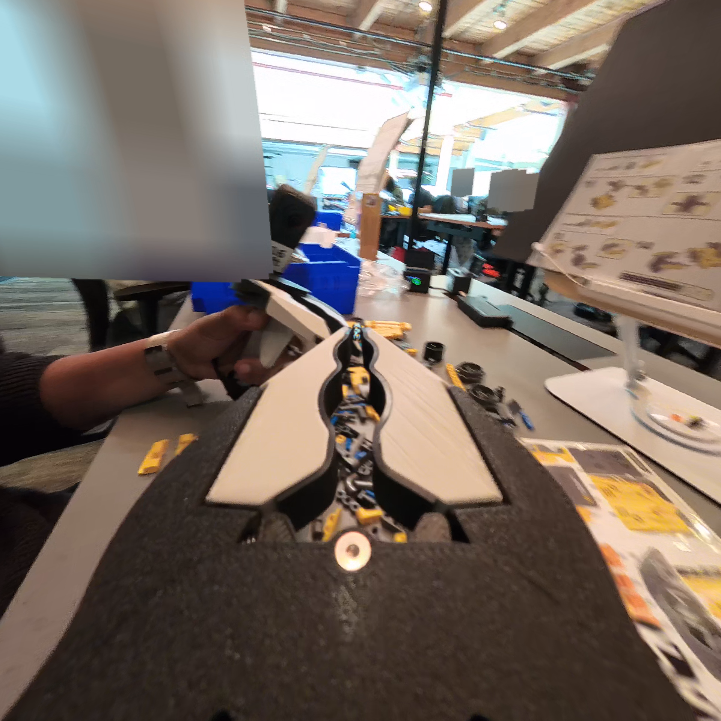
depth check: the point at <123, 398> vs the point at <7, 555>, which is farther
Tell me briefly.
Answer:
The point at <123, 398>, by depth.
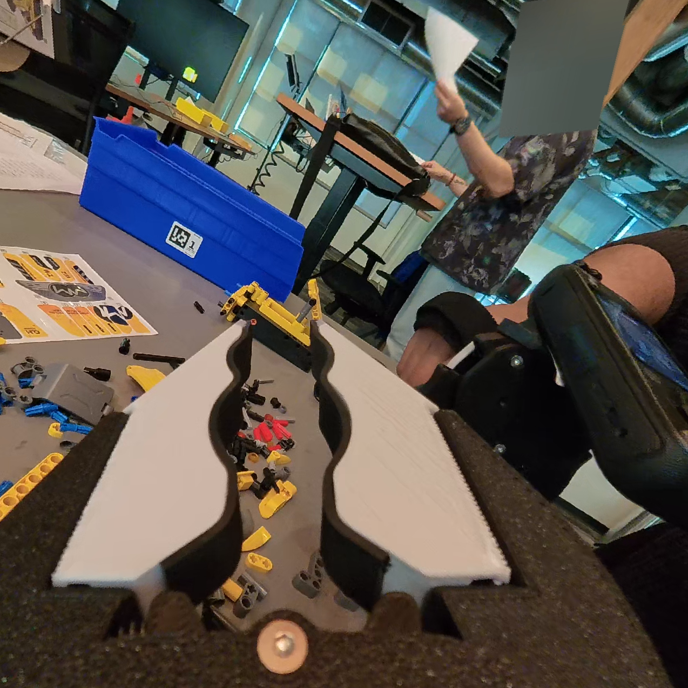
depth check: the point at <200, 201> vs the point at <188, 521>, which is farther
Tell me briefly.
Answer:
The point at <200, 201>, by depth.
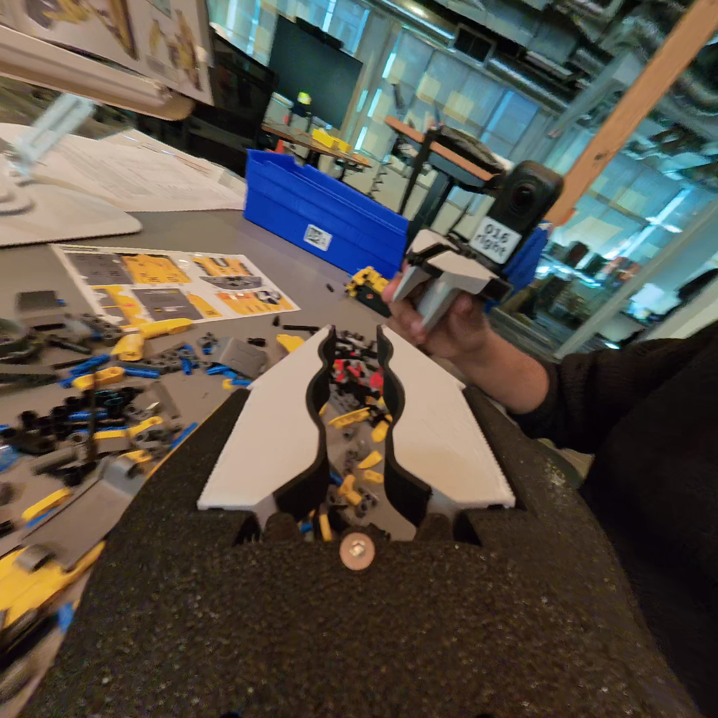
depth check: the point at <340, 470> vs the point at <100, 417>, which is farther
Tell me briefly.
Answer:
The point at <340, 470>, by depth.
